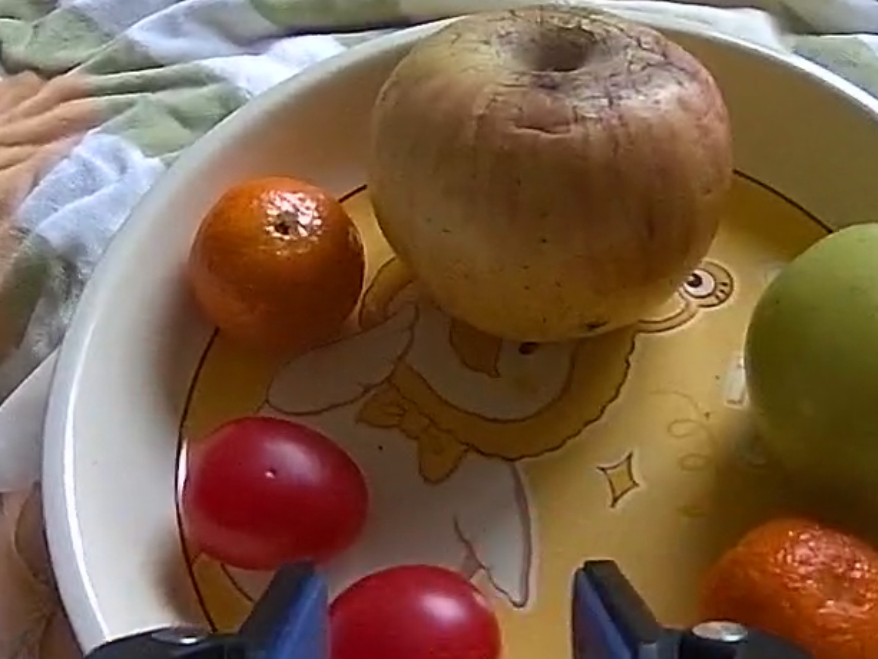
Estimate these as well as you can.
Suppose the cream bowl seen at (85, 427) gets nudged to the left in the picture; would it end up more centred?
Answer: no
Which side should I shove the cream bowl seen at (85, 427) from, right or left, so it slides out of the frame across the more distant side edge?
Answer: left
